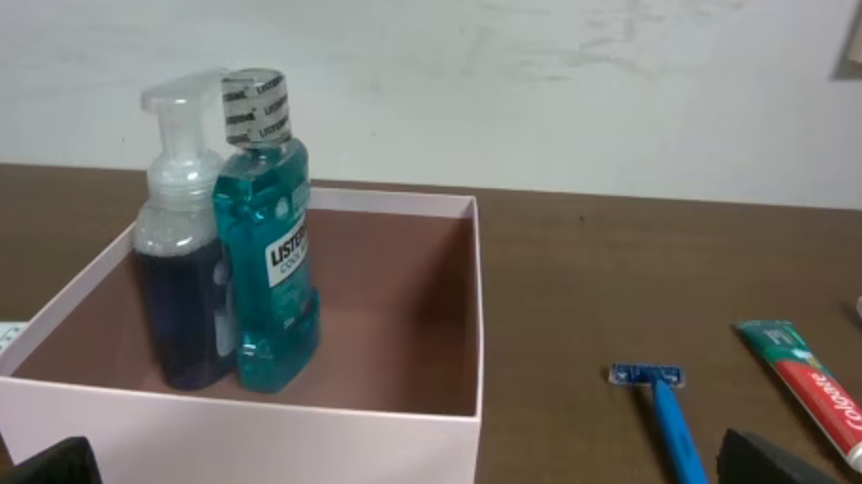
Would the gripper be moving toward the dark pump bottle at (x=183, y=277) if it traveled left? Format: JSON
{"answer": true}

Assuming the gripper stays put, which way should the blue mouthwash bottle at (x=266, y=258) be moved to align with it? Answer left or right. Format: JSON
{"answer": "right"}

